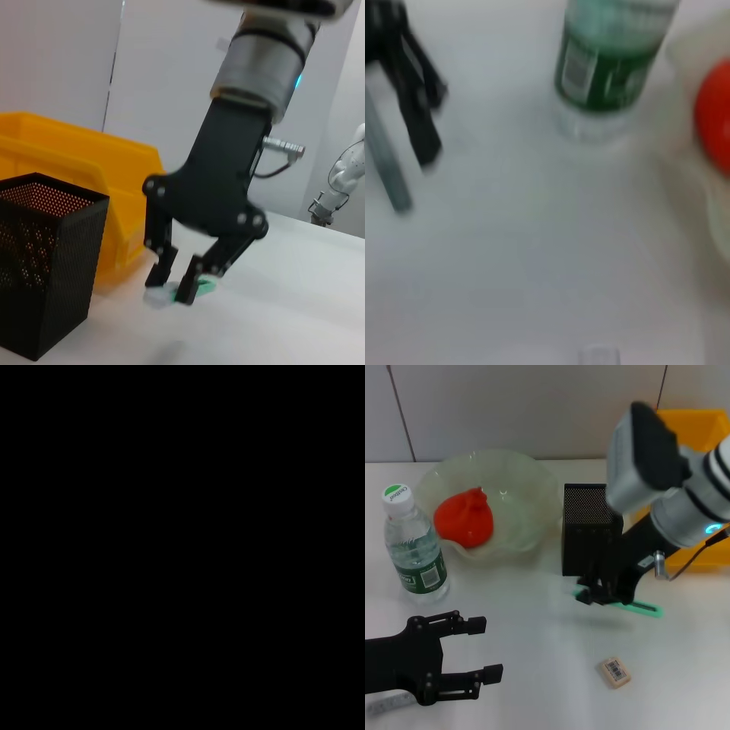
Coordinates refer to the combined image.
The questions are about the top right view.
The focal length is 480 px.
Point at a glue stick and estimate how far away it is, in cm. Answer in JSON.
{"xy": [384, 162], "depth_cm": 32.2}
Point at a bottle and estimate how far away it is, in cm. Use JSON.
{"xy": [611, 55], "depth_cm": 27.2}
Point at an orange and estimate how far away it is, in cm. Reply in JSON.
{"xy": [715, 115], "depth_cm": 30.0}
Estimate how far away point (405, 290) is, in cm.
28.5
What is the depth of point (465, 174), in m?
0.326
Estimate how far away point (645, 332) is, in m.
0.272
